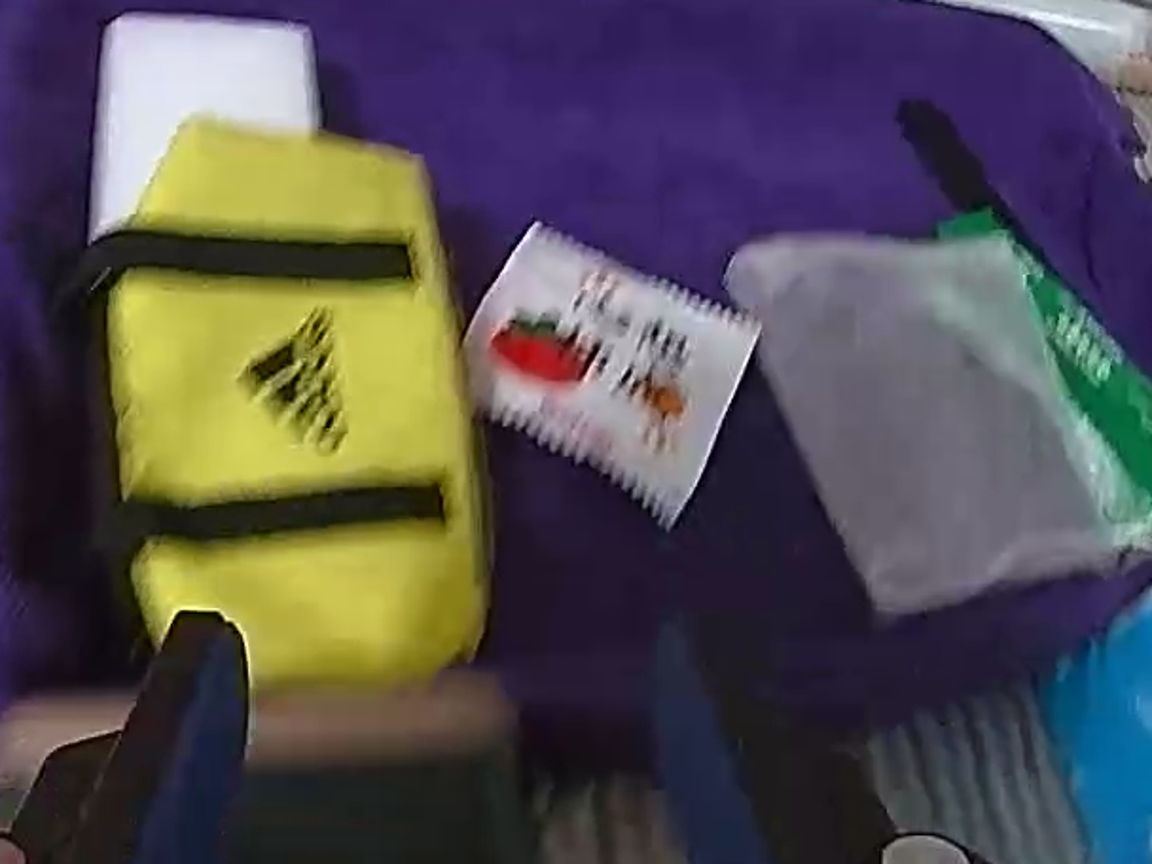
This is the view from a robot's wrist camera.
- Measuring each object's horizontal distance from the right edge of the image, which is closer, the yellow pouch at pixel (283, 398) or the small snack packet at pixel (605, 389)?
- The small snack packet
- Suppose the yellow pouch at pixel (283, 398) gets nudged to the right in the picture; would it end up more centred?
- Yes
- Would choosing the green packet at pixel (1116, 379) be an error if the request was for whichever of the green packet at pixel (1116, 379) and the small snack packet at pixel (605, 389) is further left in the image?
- Yes
